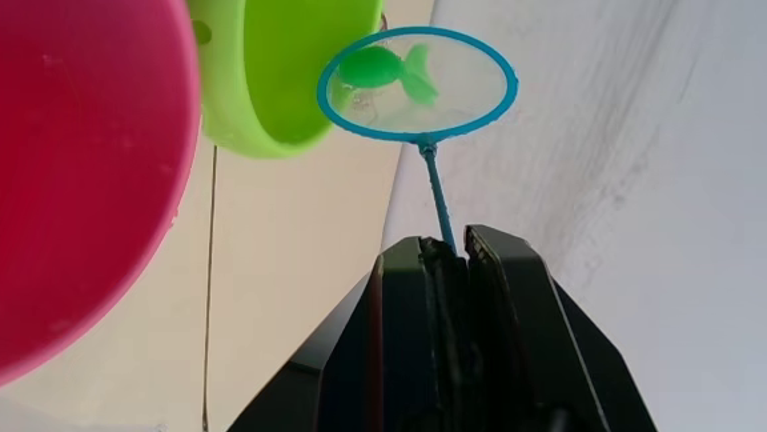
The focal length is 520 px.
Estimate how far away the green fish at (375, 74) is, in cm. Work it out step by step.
Physical span ≈ 3.6 cm
Endpoints: (338, 74), (428, 74)
Span in the image = 428 - 338 = 90 px
Distance = focal length · physical span / span in the image = 520 · 3.6 / 90 = 20.8 cm
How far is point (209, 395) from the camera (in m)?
0.389
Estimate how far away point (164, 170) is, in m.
0.140
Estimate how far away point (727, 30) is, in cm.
50.9
